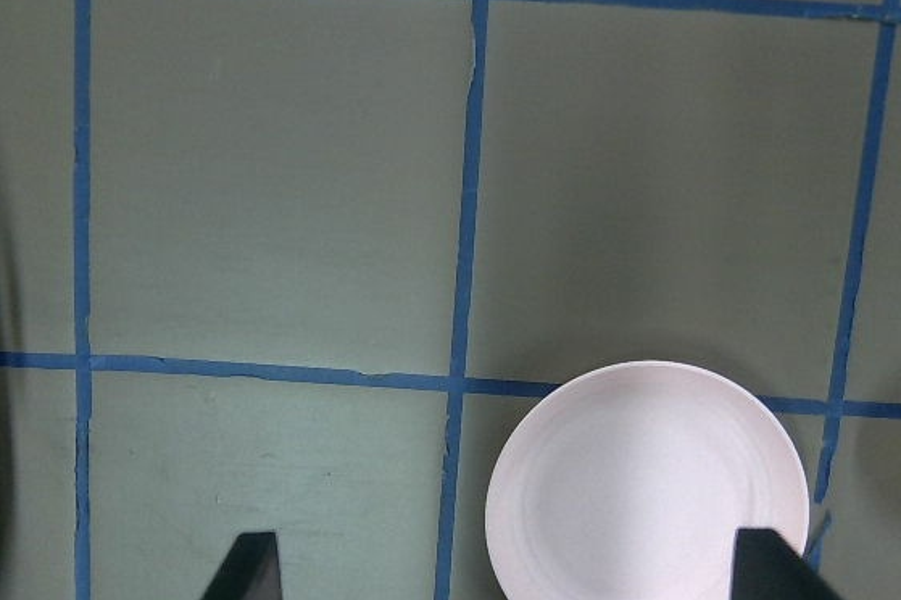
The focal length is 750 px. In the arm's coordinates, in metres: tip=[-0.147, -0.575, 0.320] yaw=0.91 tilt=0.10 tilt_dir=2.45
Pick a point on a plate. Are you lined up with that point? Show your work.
Plate: pixel (627, 478)
Spot straight below the gripper: (478, 371)
Error right in the picture ≈ 0.095 m
Error up in the picture ≈ -0.070 m
Picture right, in the arm's axes = (cos(yaw), sin(yaw)) = (cos(0.91), sin(0.91)) = (0.614, 0.790)
Picture up, in the arm's axes = (-sin(yaw), cos(yaw)) = (-0.790, 0.614)
Move = error right · picture right + error up · picture up = 0.095 · (0.614, 0.790) + (-0.070) · (-0.790, 0.614) = (0.114, 0.032) m
New position = tip + move = (-0.147, -0.575) + (0.114, 0.032) = (-0.033, -0.543) m
Distance to move = √(0.114² + 0.032²) = 0.118 m
Lined up (within 0.02 m)? 0.118 ≥ 0.02, so no
